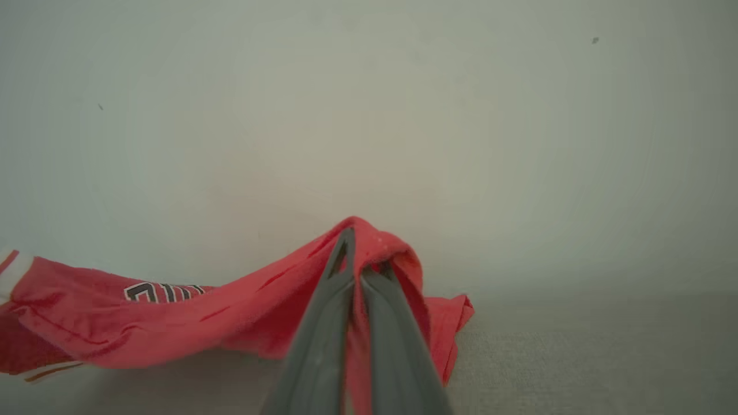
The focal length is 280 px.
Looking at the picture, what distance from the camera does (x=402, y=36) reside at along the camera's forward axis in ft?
0.919

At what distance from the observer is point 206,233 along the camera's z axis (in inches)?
16.45

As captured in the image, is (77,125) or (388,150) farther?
(77,125)

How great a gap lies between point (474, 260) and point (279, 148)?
288 mm

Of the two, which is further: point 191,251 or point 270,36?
point 191,251

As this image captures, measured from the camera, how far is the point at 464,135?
310mm

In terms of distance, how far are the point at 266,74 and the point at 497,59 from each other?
247 mm

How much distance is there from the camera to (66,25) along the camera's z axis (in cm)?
32.3

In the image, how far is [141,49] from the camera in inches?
12.70

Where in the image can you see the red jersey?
(173, 314)

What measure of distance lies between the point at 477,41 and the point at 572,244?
0.259 m

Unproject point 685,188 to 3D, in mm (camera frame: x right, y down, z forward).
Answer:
(352, -45, 296)

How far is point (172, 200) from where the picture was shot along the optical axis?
403 millimetres

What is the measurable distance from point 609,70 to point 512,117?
9.7cm

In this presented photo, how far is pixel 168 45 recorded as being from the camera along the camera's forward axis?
317 millimetres

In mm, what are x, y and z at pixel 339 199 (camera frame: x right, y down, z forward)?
(-39, -38, 364)

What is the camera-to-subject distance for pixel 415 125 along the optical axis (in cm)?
31.3

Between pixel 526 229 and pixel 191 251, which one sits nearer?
pixel 526 229
